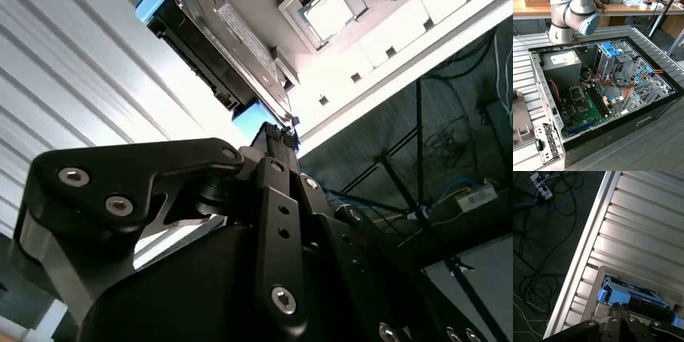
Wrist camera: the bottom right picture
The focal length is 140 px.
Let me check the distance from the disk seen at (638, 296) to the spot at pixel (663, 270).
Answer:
~6.5 inches
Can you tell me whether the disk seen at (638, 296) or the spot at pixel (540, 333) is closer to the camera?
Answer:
The disk seen at (638, 296)
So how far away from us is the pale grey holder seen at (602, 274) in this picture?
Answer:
~13.1 inches
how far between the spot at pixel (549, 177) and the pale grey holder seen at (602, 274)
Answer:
~44.9 inches
